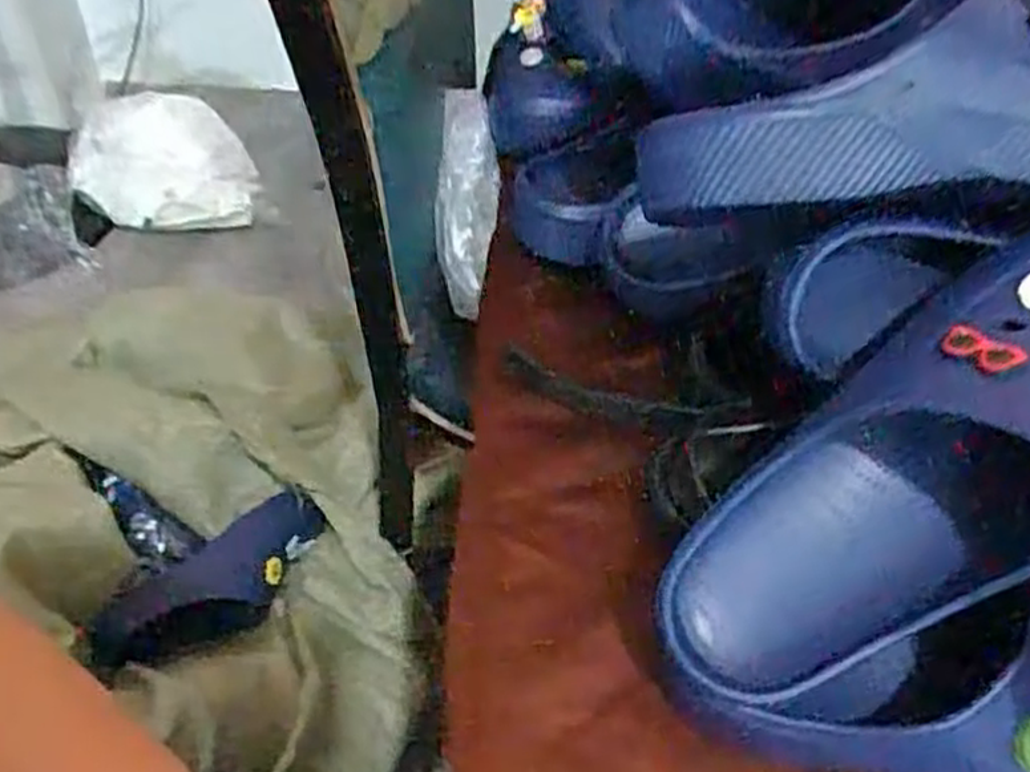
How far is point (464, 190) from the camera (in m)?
0.710
